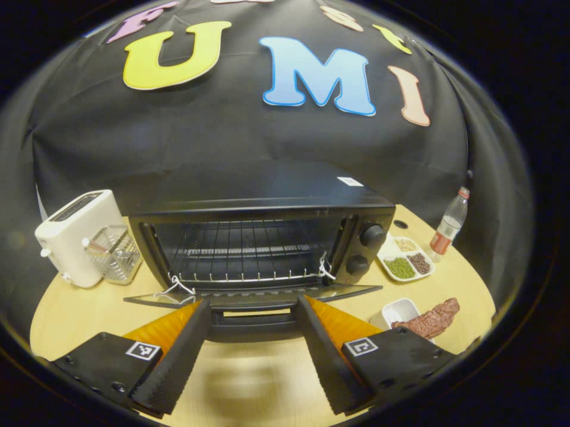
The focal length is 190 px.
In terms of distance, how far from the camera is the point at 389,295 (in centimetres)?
30.4

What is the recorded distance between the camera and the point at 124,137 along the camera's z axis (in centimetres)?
34.9

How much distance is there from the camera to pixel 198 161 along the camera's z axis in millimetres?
453

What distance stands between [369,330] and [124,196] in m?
0.68

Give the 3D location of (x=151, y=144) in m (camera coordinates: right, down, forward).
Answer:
(-0.350, -0.222, 0.389)

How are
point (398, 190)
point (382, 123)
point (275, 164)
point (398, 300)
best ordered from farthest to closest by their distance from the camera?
1. point (398, 190)
2. point (382, 123)
3. point (275, 164)
4. point (398, 300)

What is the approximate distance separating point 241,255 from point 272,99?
437mm

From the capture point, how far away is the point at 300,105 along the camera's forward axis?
43.1 centimetres

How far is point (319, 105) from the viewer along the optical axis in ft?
1.44

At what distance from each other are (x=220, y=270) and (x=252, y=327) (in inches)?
8.03

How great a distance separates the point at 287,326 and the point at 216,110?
1.679ft

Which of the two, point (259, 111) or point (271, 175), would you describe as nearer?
point (271, 175)

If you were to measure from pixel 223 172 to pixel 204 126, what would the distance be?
231 millimetres

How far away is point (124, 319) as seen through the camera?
0.608ft

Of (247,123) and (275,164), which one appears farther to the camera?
(247,123)

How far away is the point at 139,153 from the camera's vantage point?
38.9cm

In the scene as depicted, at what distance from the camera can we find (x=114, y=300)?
0.21m

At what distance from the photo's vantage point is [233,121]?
0.42m

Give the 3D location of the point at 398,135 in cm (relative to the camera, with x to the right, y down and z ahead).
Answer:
(40.8, -30.0, 51.8)

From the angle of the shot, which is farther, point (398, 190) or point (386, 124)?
point (398, 190)

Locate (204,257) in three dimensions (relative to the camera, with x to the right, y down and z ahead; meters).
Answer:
(-0.151, 0.097, 0.328)

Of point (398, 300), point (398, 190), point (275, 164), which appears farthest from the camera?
point (398, 190)

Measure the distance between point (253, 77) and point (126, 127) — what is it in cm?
38.2
